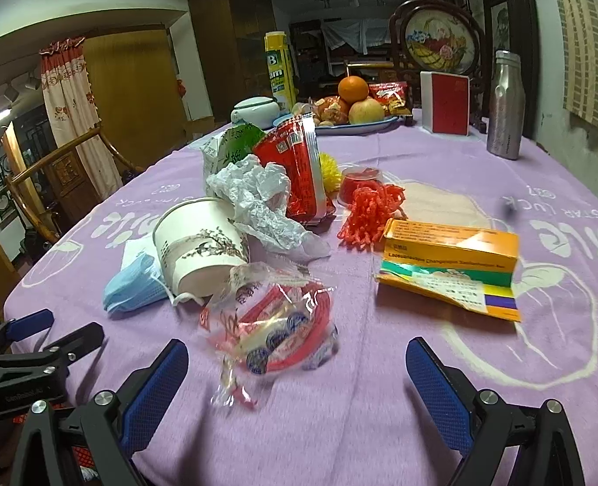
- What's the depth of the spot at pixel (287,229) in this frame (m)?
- approximately 0.208 metres
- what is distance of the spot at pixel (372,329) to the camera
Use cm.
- approximately 15.5 centimetres
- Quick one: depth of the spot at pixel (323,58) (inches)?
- approximately 171.8 inches
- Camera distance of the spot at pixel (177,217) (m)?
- approximately 0.214 metres
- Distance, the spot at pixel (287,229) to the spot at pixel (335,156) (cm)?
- approximately 25.4 centimetres
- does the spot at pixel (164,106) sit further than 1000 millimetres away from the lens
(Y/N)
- Y
